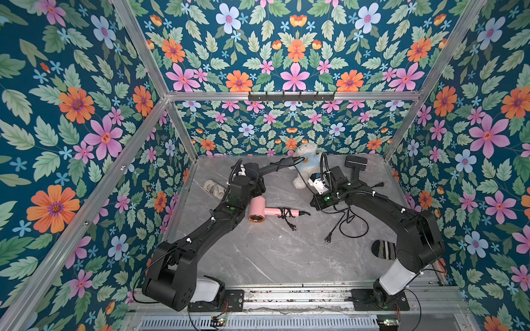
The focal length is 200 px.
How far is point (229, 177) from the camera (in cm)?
64.7
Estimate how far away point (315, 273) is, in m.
0.819
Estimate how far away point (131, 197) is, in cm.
77.5
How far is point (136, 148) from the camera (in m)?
0.741
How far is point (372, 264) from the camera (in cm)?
84.0
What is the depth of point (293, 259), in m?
0.856
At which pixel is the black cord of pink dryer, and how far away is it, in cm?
(286, 212), 93.9 cm
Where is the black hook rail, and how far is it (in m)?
(298, 98), 0.940 m
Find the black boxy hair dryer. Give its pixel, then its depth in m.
(358, 163), 1.122 m
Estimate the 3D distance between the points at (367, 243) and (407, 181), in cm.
44.6
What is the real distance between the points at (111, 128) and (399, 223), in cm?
91.7
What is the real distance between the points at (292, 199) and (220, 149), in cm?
54.4
